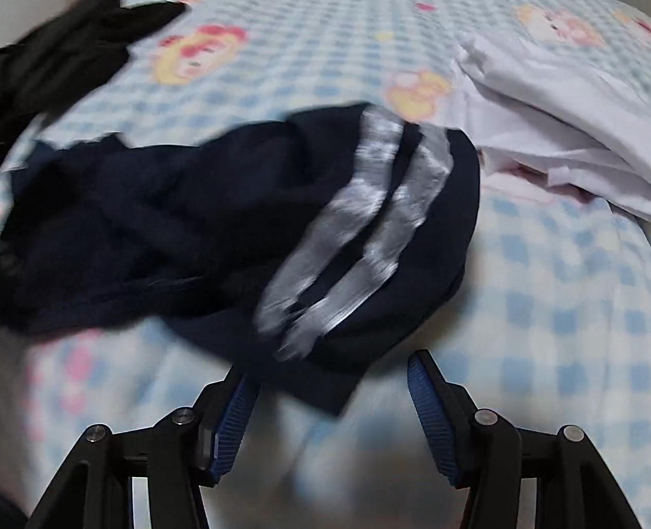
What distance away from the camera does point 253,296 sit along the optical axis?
10.4cm

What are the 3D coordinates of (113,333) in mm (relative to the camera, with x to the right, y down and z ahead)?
(-103, 32, 124)

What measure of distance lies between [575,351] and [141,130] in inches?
11.96

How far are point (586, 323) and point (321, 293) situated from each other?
11.7 cm

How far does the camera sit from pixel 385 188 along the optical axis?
0.318 feet

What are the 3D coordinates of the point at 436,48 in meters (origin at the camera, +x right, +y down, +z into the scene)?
(0.109, -0.217, 0.246)

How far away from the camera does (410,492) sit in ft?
0.288

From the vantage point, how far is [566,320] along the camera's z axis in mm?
105

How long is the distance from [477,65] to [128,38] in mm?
459

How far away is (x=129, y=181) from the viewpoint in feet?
0.398

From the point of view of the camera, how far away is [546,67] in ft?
0.425

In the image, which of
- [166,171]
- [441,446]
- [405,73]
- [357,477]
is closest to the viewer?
[441,446]

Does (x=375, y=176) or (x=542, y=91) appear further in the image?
(x=542, y=91)

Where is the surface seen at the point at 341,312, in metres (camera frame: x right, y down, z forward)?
(0.005, 0.015, 0.096)

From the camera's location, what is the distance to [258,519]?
0.089 m

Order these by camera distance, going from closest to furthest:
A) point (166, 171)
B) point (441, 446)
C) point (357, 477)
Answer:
1. point (441, 446)
2. point (357, 477)
3. point (166, 171)

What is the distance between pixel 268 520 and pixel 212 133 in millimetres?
214

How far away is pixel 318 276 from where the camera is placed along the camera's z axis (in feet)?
0.326

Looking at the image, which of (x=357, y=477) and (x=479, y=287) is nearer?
(x=357, y=477)

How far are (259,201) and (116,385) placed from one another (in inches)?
4.18

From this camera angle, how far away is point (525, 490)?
7.7 centimetres

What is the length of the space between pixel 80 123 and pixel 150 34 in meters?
0.243
